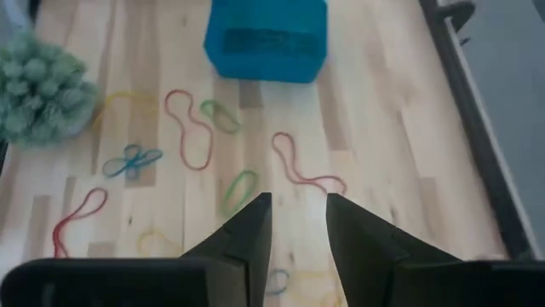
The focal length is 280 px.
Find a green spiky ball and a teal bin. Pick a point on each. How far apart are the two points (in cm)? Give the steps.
Green spiky ball: at (48, 97), depth ≈ 33.8 cm
Teal bin: at (266, 41), depth ≈ 48.9 cm
Difference across the image ≈ 29.5 cm
Depth difference = 48.9 - 33.8 = 15.1 cm
Distance = sqrt(difference across the image^2 + depth difference^2) = sqrt(29.5^2 + 15.1^2) = 33.1 cm
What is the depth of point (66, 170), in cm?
41.4
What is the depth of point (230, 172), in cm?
41.6
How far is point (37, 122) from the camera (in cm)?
33.9
